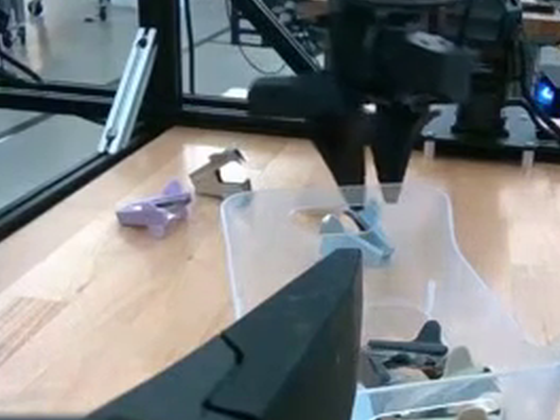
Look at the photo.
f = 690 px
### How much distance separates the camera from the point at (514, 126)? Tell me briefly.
Maybe 75.0 centimeters.

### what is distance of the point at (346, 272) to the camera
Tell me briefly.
9.6 centimeters, roughly.

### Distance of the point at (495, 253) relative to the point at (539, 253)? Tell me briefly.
My estimate is 3.7 centimeters.

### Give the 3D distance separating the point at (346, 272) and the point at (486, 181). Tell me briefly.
Around 59.8 centimeters.

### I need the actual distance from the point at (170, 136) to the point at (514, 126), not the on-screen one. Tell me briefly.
Roughly 38.3 centimeters in a straight line.

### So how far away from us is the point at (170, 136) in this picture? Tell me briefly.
Roughly 78.8 centimeters from the viewpoint.

